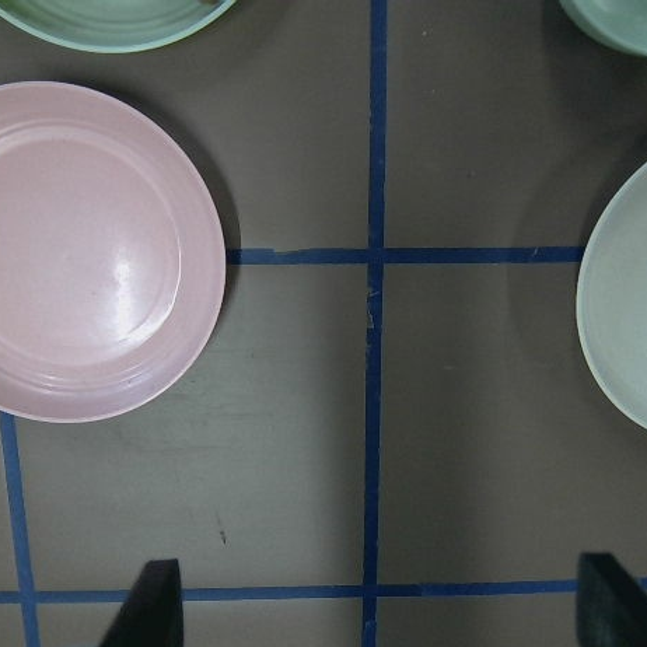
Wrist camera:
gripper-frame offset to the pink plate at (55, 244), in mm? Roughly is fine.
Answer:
180 mm to the left / 88 mm up / 250 mm forward
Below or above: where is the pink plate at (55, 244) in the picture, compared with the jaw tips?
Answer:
above
